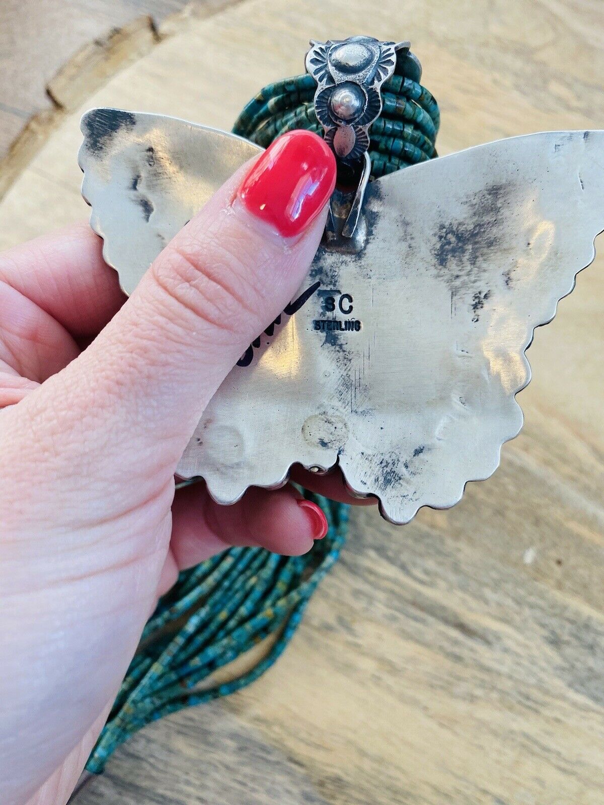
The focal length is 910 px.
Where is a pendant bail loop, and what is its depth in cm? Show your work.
Pixel: (350, 89)
Edges: (341, 160), (358, 36)
Size in pixels = √((358 - 341)² + (160 - 36)²) = 125 px
Real size ≈ 2.2 cm
Depth = focal length · real size / size in pixels = 910 · 2.2 / 125 = 16.0 cm
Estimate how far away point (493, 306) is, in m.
0.164
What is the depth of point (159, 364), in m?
0.148
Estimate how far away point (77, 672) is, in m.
0.159
